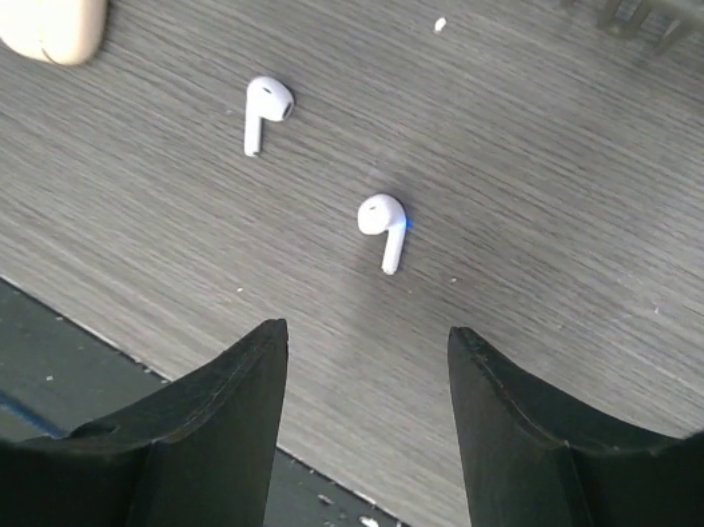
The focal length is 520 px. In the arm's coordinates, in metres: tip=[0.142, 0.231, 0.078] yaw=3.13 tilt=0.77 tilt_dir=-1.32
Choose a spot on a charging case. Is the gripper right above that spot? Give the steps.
Charging case: at (47, 0)
Where the gripper would land: (406, 300)
Error right in the image ≈ -0.137 m
Error up in the image ≈ 0.116 m
Image right, in the arm's axes = (cos(yaw), sin(yaw)) = (cos(3.13), sin(3.13)) = (-1.000, 0.012)
Image up, in the arm's axes = (-sin(yaw), cos(yaw)) = (-0.012, -1.000)
Move = error right × image right + error up × image up = -0.137 × (-1.000, 0.012) + 0.116 × (-0.012, -1.000) = (0.136, -0.118) m
Goal = tip + move = (0.142, 0.231) + (0.136, -0.118) = (0.278, 0.113) m
Length of the move = √(0.136² + (-0.118)²) = 0.180 m
Lined up (within 0.02 m)? 0.180 ≥ 0.02, so no
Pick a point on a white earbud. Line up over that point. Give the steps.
White earbud: at (380, 214)
Where the gripper would land: (406, 300)
Error right in the image ≈ -0.008 m
Error up in the image ≈ 0.035 m
Image right, in the arm's axes = (cos(yaw), sin(yaw)) = (cos(3.13), sin(3.13)) = (-1.000, 0.012)
Image up, in the arm's axes = (-sin(yaw), cos(yaw)) = (-0.012, -1.000)
Move = error right × image right + error up × image up = -0.008 × (-1.000, 0.012) + 0.035 × (-0.012, -1.000) = (0.008, -0.035) m
Goal = tip + move = (0.142, 0.231) + (0.008, -0.035) = (0.150, 0.196) m
Length of the move = √(0.008² + (-0.035)²) = 0.036 m
Already lined up (within 0.02 m)? 0.036 ≥ 0.02, so no
